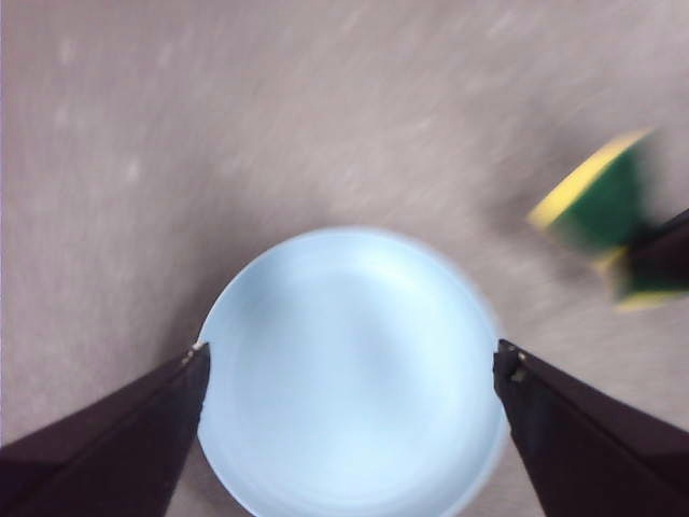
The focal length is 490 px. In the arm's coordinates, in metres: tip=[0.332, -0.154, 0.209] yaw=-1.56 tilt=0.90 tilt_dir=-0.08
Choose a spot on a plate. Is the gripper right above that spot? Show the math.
Plate: at (352, 404)
Going straight down, the gripper lands at: (321, 467)
Gap right in the image ≈ 0.019 m
Gap up in the image ≈ 0.037 m
Image right, in the arm's axes = (cos(yaw), sin(yaw)) = (cos(-1.56), sin(-1.56)) = (0.011, -1.000)
Image up, in the arm's axes = (-sin(yaw), cos(yaw)) = (1.000, 0.011)
Move = gap right × image right + gap up × image up = 0.019 × (0.011, -1.000) + 0.037 × (1.000, 0.011) = (0.037, -0.019) m
Goal = tip + move = (0.332, -0.154) + (0.037, -0.019) = (0.369, -0.173) m
Distance to move = √(0.037² + (-0.019)²) = 0.042 m
Lined up (within 0.02 m)? 0.042 ≥ 0.02, so no
